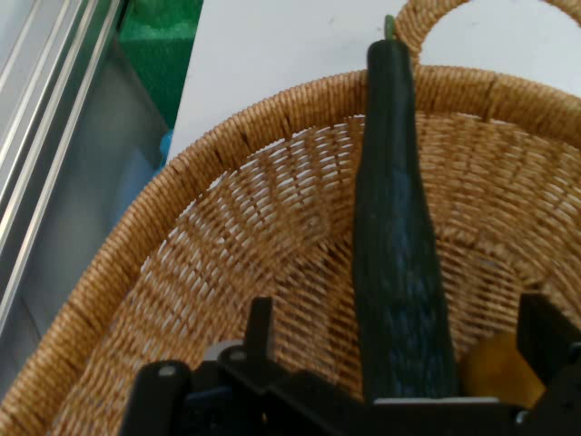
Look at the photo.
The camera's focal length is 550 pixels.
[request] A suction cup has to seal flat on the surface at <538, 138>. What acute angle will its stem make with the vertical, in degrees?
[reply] 80°
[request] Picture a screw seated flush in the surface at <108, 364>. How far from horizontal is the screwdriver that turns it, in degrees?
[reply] 14°
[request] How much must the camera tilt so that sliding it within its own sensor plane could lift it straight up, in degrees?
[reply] 58°
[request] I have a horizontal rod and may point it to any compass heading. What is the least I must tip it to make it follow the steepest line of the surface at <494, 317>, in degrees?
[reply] 5°
